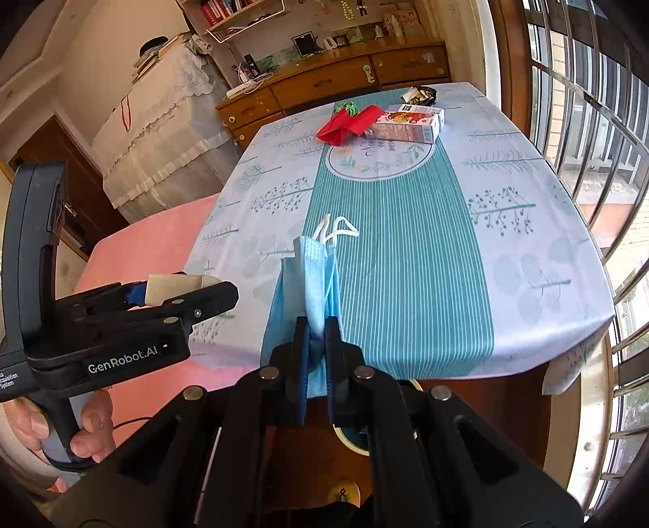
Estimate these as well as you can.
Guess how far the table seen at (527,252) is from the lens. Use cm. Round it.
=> 22
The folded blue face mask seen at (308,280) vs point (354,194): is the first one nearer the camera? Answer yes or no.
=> yes
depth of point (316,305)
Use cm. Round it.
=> 13
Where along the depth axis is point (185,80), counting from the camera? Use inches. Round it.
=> 41
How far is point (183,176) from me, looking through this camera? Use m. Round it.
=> 1.47
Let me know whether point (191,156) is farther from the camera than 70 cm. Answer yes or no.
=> yes
